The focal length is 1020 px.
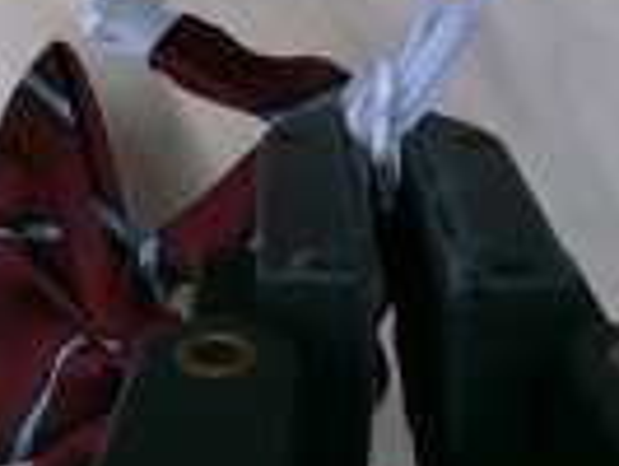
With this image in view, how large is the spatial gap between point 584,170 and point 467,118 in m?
0.030

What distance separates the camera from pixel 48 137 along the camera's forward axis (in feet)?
0.737

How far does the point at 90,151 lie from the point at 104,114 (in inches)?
0.62

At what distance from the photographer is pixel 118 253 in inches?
8.78

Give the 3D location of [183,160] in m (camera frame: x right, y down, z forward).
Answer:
(-0.030, -0.017, 0.238)

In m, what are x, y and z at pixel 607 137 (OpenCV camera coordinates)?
(0.071, -0.023, 0.243)

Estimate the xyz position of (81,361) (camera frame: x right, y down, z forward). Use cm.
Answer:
(-5.0, 2.7, 22.2)

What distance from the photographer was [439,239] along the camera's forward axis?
82 mm

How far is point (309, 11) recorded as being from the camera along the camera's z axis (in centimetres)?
24.0

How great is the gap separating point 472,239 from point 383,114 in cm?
2.3

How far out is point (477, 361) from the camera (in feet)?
0.250

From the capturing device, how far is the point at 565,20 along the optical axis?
243 mm

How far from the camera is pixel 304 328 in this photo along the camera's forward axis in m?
0.077

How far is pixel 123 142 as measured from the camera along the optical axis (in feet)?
0.780

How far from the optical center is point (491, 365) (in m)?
0.076
